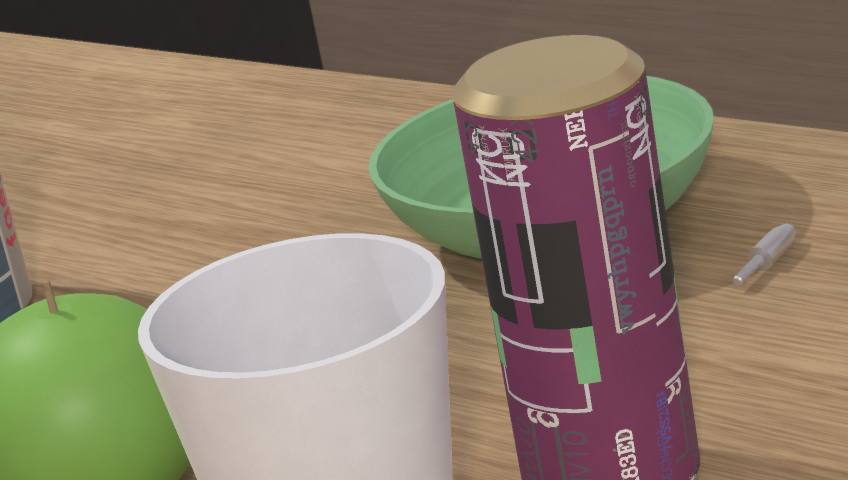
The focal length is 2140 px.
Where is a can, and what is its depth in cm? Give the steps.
Pixel: (578, 260)
Edges: (485, 277), (670, 251)
Apparent size = sqrt((670 - 485)^2 + (277 - 251)^2) = 187 px
Real size: about 5.2 cm
Distance = focal length * real size / apparent size = 2140 * 5.2 / 187 = 59.5 cm
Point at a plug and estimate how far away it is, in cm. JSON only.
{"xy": [766, 252], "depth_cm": 74.3}
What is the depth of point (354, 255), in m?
0.60
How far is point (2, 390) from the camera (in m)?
0.63
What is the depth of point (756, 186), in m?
0.81
